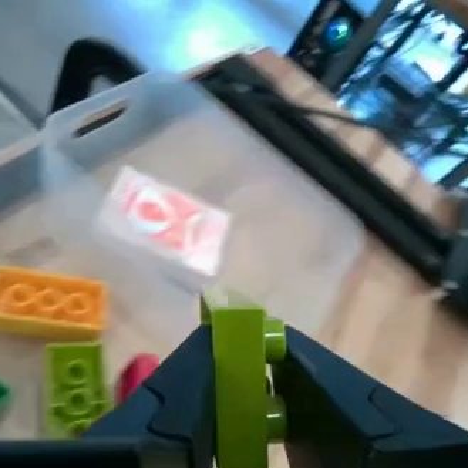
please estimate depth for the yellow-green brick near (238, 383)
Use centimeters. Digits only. 8.6
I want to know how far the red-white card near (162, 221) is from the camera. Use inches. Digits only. 13.2
